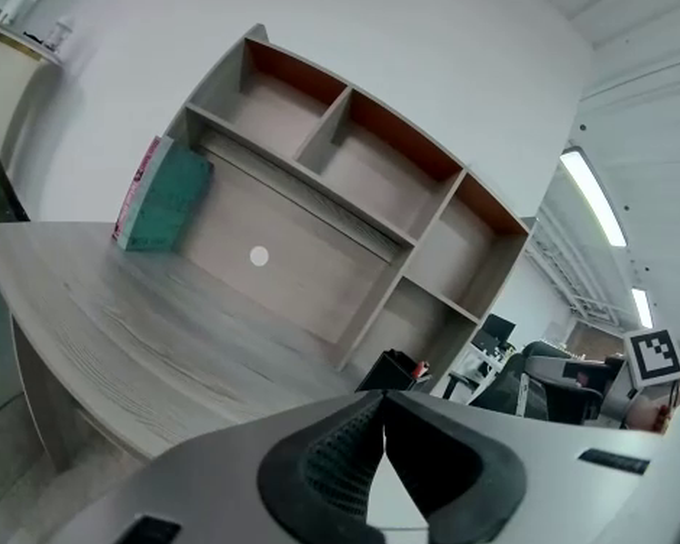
In terms of depth, which comes first from the camera: the point at (301, 353) or the point at (339, 455)? -> Should be the point at (339, 455).
In terms of depth, which comes first from the camera: the point at (547, 251) or the point at (469, 130)? -> Should be the point at (469, 130).
In terms of depth, which comes first from the camera: the point at (508, 203) or the point at (327, 449)? -> Should be the point at (327, 449).
From this vantage point, how far off is the point at (366, 281), in centimeters? -> It's roughly 57.5 centimeters from the lens.
